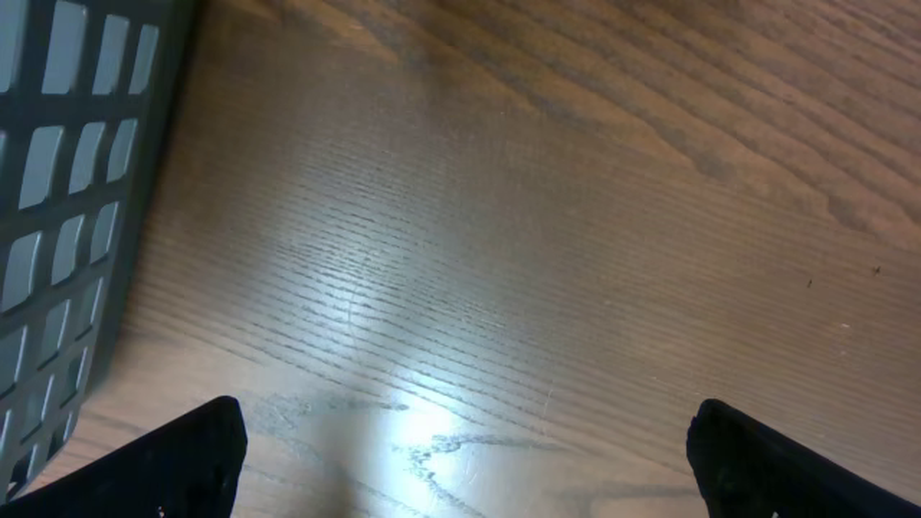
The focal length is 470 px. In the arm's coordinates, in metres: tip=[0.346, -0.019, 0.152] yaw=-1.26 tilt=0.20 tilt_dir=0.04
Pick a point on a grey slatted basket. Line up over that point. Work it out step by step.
Grey slatted basket: pixel (91, 51)
Where the gripper would land: (445, 244)
Gap right in the image ≈ -0.112 m
Gap up in the image ≈ 0.081 m
Image right, in the arm's axes = (cos(yaw), sin(yaw)) = (cos(-1.26), sin(-1.26)) = (0.306, -0.952)
Image up, in the arm's axes = (-sin(yaw), cos(yaw)) = (0.952, 0.306)
Move = gap right × image right + gap up × image up = -0.112 × (0.306, -0.952) + 0.081 × (0.952, 0.306) = (0.043, 0.131) m
Goal = tip + move = (0.346, -0.019) + (0.043, 0.131) = (0.389, 0.112) m
Distance to move = √(0.043² + 0.131²) = 0.138 m
Lined up before moving (within 0.02 m)? 0.138 ≥ 0.02, so no
